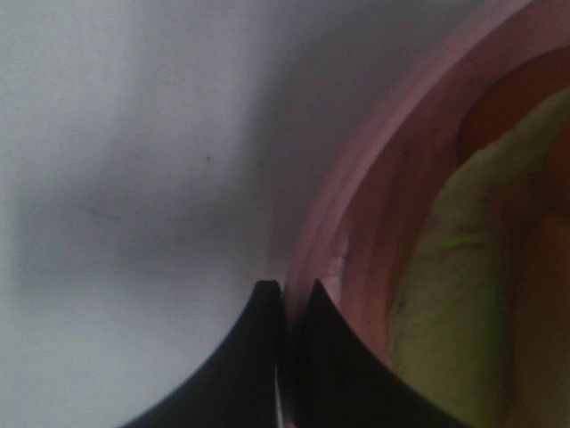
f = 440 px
**What's the z-distance of the sandwich @ x=445, y=295 from the camera? (Unit: inches) A rough figure will do. Don't use digits.**
Five inches

**How far away does the table @ x=134, y=134 sit from the point where this was shot? (Unit: inches) A rough figure will do. Don't use digits.**
Five inches

**dist the table @ x=134, y=134 to the sandwich @ x=445, y=295? (Unit: inches) A rough figure will do. Don't use digits.**
Four inches

**Which is farther out, pixel x=422, y=401 or pixel x=490, y=376?**
Pixel x=490, y=376

**Give me the range from the camera to pixel x=223, y=288. (Unit: inches) A rough figure will do. Don't use digits.**
Six inches

**Now find how far pixel x=272, y=295 is from pixel x=223, y=288. (Unit: inches) A rough figure will do. Don't use digits.**
Two inches

